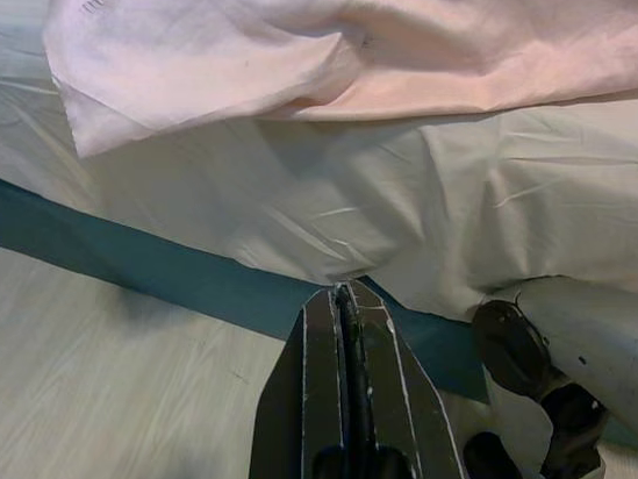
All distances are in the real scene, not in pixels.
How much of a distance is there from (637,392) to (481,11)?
10.80 inches

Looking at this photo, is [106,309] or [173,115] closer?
[173,115]

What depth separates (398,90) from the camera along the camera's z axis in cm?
33.9

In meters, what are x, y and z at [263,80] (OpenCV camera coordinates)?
(-0.036, -0.103, 0.306)

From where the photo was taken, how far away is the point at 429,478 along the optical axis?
0.063 meters

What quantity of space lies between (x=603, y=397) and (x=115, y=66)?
0.401 metres

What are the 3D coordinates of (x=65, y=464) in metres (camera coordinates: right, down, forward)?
(-0.313, 0.278, 0.566)

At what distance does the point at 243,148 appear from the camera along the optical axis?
1.289 ft

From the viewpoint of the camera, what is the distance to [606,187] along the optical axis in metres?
0.342

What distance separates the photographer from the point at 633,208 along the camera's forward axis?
0.344m

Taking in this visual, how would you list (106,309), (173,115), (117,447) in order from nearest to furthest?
(173,115)
(117,447)
(106,309)

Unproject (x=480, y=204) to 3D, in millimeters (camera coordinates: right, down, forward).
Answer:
(124, -28, 365)

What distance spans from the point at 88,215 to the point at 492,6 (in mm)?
471

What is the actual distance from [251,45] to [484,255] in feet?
0.810

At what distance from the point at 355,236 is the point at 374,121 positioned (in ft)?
0.374

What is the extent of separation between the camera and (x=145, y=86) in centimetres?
29.2

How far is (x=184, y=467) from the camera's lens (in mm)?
572

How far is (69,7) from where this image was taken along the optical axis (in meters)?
0.280

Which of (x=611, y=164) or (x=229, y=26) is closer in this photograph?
(x=229, y=26)

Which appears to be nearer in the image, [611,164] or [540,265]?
[611,164]

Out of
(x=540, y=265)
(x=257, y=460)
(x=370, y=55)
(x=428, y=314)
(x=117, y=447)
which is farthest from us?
(x=117, y=447)

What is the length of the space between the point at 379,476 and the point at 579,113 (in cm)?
34.9

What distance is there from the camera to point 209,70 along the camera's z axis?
0.299m
